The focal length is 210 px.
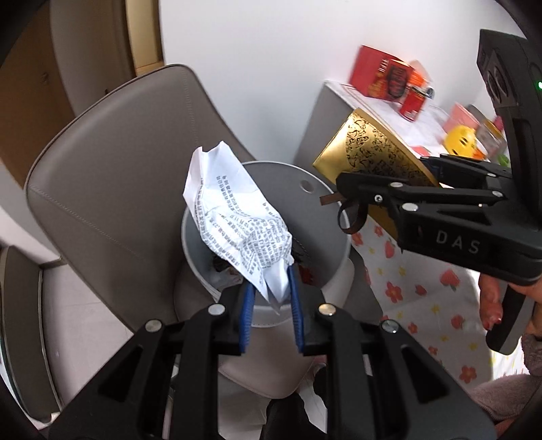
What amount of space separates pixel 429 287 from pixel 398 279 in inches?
4.01

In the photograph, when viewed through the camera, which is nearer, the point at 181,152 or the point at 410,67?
the point at 181,152

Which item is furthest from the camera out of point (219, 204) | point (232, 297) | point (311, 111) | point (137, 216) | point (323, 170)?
point (311, 111)

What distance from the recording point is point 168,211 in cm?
39.9

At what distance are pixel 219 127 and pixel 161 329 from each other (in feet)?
1.416

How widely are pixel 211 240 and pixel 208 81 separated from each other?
0.548 m

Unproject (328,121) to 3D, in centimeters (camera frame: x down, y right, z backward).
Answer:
(-32.5, 18.5, -61.4)

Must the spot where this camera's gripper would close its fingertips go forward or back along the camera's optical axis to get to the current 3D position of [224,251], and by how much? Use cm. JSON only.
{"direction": "back", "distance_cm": 2.6}

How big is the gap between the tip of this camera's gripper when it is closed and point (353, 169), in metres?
0.090

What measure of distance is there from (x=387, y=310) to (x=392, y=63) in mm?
742

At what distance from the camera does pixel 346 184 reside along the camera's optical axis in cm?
13.2

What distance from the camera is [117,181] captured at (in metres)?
0.273

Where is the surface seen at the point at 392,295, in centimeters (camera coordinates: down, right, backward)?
(21.0, 33.0, -47.5)

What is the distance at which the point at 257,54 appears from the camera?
16.93 inches

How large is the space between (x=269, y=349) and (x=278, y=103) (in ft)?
2.326

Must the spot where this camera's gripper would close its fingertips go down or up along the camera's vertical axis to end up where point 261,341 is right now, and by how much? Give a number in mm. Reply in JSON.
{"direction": "down", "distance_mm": 258}

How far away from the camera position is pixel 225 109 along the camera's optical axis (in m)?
0.564

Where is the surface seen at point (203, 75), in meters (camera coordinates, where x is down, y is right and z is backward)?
(-0.389, -0.185, -0.440)

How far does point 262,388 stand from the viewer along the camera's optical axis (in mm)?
403

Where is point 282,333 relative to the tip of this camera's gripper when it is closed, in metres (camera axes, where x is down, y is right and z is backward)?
(0.239, 0.025, -0.318)

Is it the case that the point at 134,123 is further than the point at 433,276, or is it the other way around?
the point at 433,276

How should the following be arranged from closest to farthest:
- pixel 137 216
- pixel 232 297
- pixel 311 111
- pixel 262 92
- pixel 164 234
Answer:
pixel 232 297 < pixel 137 216 < pixel 164 234 < pixel 262 92 < pixel 311 111

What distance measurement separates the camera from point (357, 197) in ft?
0.403

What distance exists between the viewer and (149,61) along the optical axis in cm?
221.0

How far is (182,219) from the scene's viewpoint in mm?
442

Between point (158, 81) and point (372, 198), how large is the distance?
0.381 meters
